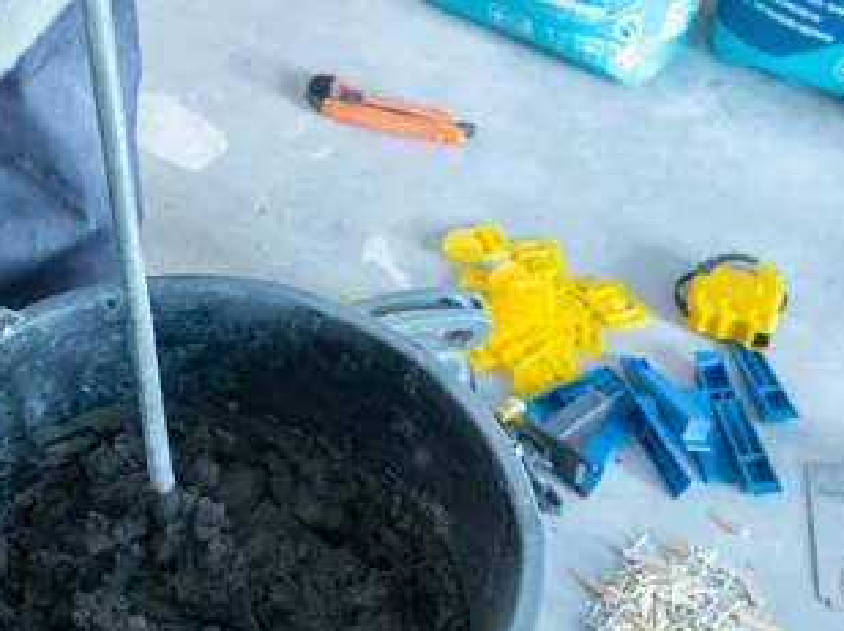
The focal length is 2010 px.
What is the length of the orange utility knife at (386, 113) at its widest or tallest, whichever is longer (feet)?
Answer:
0.5ft
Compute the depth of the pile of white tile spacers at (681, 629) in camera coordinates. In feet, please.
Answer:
4.6ft
